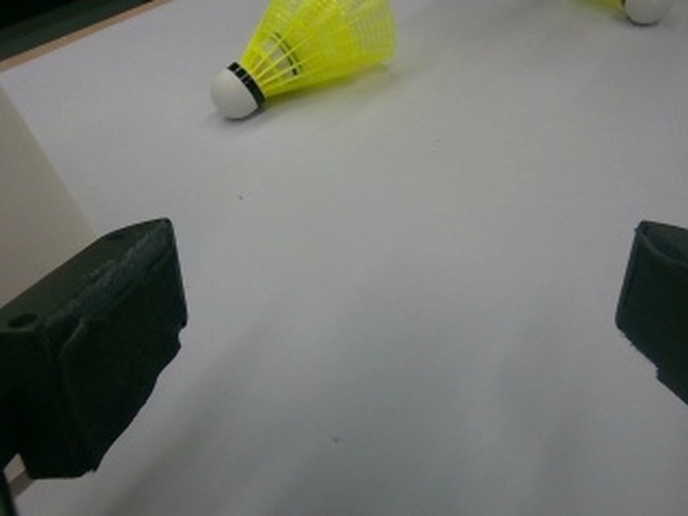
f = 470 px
Along the camera's viewing axis, the spot at pixel column 364, row 175 is 22.0 centimeters out.
In this image, the depth of the spot at pixel column 22, row 495 is roughly 13.4 centimeters.
Of the spot at pixel column 50, row 237 and the spot at pixel column 560, row 304, the camera is closer to the spot at pixel column 50, row 237.
The distance from the spot at pixel column 50, row 237 to the spot at pixel column 9, row 233 is 1.0 centimeters.
The actual distance between the spot at pixel column 448, row 377 and the spot at pixel column 364, row 175 is close to 11.1 centimeters.
The spot at pixel column 9, row 233 lies at roughly 11.8 centimeters from the camera.
Between the spot at pixel column 411, row 248 and the spot at pixel column 448, row 377, the one that lies farther from the camera is the spot at pixel column 411, row 248.
